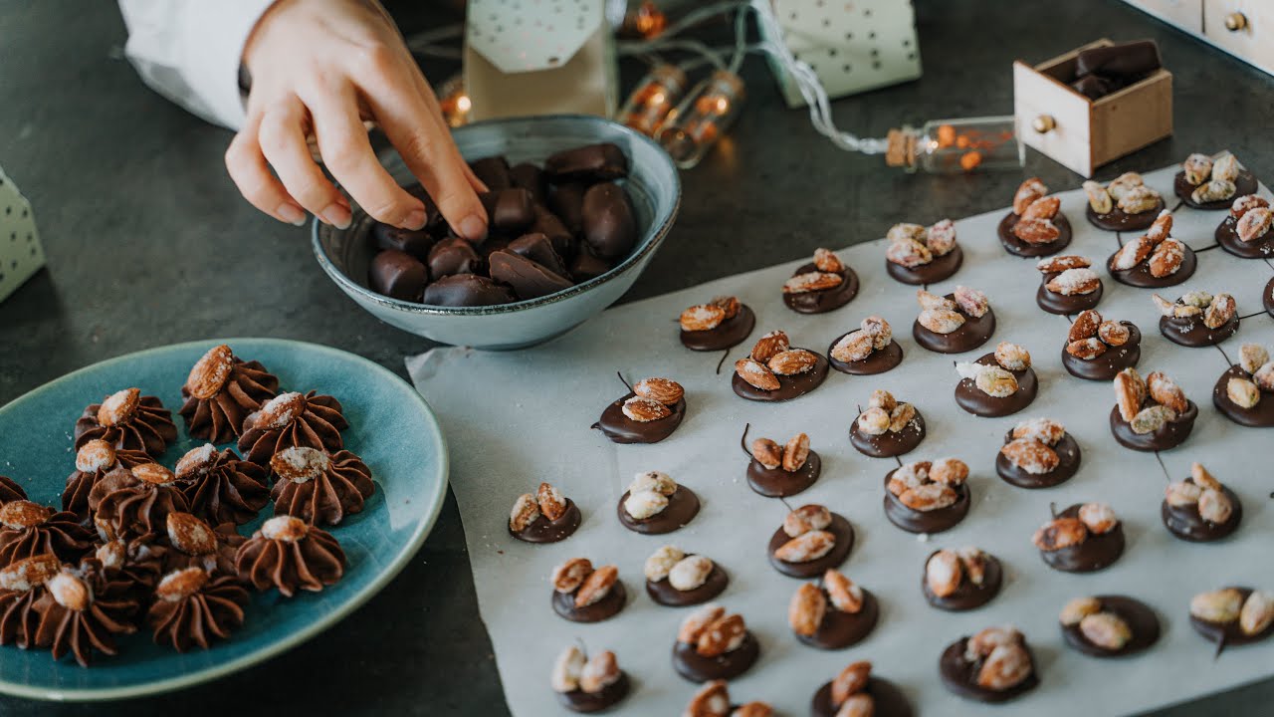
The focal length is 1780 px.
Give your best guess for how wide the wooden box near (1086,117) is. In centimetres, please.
Approximately 6.1 cm.
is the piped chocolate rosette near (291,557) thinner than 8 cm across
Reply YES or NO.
YES.
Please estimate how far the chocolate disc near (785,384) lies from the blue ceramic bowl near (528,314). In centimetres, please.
Looks like 10.6 cm.
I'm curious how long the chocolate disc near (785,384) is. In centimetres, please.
It measures roughly 3.7 cm.
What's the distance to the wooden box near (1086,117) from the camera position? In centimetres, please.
78.9 cm.
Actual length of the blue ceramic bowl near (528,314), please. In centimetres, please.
About 14.2 cm.
